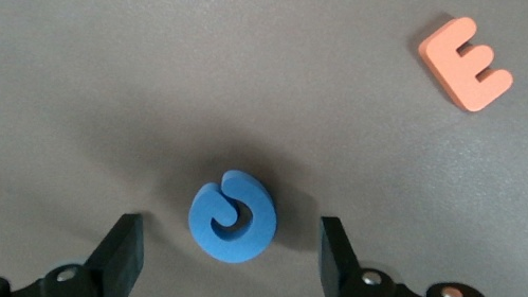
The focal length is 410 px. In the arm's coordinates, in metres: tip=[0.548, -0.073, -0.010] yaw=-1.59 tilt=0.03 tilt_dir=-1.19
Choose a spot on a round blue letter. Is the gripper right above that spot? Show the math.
Round blue letter: pixel (232, 217)
Where the gripper would land: (230, 244)
Gap right in the image ≈ 0.002 m
Gap up in the image ≈ 0.016 m
Image right, in the arm's axes = (cos(yaw), sin(yaw)) = (cos(-1.59), sin(-1.59)) = (-0.019, -1.000)
Image up, in the arm's axes = (-sin(yaw), cos(yaw)) = (1.000, -0.019)
Move = gap right * image right + gap up * image up = 0.002 * (-0.019, -1.000) + 0.016 * (1.000, -0.019) = (0.016, -0.002) m
Target = tip + move = (0.548, -0.073) + (0.016, -0.002) = (0.564, -0.075) m
Length of the move = sqrt(0.016^2 + (-0.002)^2) = 0.016 m
Lined up (within 0.02 m)? 0.016 < 0.02, so yes
